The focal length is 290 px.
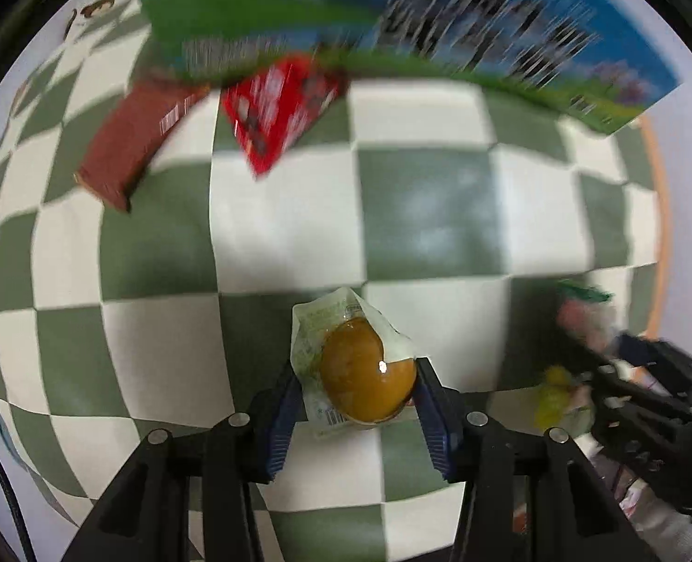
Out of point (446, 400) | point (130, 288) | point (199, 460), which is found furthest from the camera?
point (130, 288)

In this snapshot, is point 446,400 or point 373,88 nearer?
point 446,400

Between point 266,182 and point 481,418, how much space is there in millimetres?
148

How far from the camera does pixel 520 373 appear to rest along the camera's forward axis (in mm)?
149

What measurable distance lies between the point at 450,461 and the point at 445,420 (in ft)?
0.045

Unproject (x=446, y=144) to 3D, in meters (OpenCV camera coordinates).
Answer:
(0.058, -0.080, 0.145)

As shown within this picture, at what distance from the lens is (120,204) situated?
0.133 m

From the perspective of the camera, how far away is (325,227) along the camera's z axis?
14.8 centimetres

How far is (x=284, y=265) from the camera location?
14.9 centimetres

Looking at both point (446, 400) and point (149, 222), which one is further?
point (149, 222)

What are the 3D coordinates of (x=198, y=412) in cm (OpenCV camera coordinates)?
(-8.9, 7.7, 14.1)

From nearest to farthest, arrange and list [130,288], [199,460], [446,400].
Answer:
[199,460], [446,400], [130,288]

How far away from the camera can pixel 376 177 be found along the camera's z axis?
146 millimetres

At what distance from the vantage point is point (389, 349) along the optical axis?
10.0 cm

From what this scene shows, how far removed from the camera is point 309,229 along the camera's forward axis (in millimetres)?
148

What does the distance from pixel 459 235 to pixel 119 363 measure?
0.729 feet

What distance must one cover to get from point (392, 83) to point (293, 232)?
11.2 cm

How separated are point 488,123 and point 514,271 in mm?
97

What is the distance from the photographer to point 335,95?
0.144 m

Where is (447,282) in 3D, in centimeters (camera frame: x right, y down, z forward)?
(5.5, 0.1, 14.9)

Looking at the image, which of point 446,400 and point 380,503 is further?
point 380,503

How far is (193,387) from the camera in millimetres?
141

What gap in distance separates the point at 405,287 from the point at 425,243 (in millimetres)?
26
